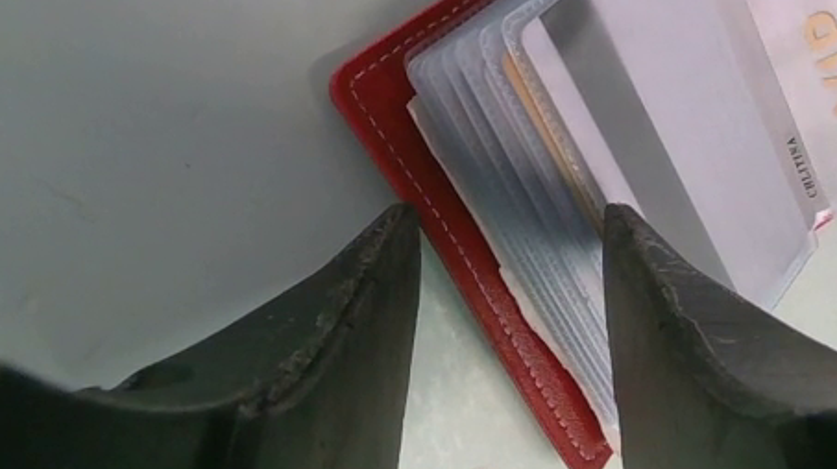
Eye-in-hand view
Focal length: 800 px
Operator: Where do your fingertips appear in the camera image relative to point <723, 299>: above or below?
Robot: Above
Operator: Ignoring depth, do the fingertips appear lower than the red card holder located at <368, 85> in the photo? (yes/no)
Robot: Yes
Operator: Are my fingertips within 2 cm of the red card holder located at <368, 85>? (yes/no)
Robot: No
